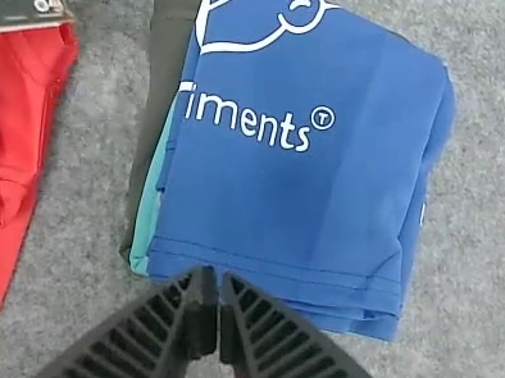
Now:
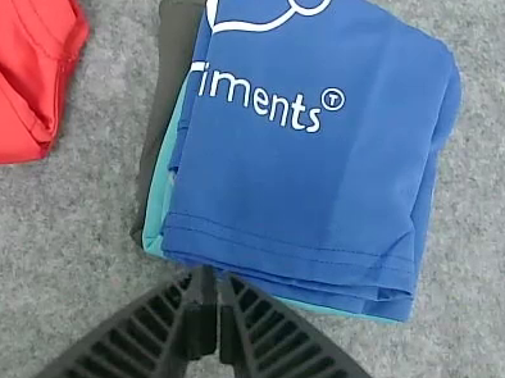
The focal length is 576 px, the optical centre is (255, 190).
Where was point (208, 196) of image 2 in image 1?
[194, 219]
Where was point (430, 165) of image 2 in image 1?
[419, 185]
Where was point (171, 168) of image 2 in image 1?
[158, 188]
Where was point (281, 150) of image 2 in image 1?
[268, 171]
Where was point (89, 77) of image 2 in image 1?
[79, 94]
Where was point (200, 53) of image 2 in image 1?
[189, 72]
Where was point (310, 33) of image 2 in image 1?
[300, 51]
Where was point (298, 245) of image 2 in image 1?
[284, 266]
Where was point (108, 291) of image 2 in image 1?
[97, 308]
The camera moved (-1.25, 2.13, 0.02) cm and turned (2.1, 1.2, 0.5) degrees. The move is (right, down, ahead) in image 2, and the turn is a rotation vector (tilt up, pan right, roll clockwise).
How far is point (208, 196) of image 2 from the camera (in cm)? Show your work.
Same point in image 1: (194, 219)
Lens distortion: small
With the camera's turn undone = (194, 219) rotated by (-2.1, -1.2, -0.5) degrees = (182, 241)
Shift in y = 241 − 196 = 45 px
Pixels from centre = 241 − 190 = 51 px
Depth = (focal length × move down − pixels from centre × move ahead) / shift = (576 × 2.13 − 51 × 0.02) / 45 = (1226.88 − 1.02) / 45 = 1225.86 / 45 = 27.2 cm
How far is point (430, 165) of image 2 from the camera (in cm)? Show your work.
Same point in image 1: (419, 185)
Lens distortion: small
With the camera's turn undone = (419, 185) rotated by (-2.1, -1.2, -0.5) degrees = (406, 205)
Shift in y = 205 − 165 = 40 px
Pixels from centre = 205 − 190 = 15 px
Depth = (focal length × move down − pixels from centre × move ahead) / shift = (576 × 2.13 − 15 × 0.02) / 40 = (1226.88 − 0.3) / 40 = 1226.58 / 40 = 30.7 cm
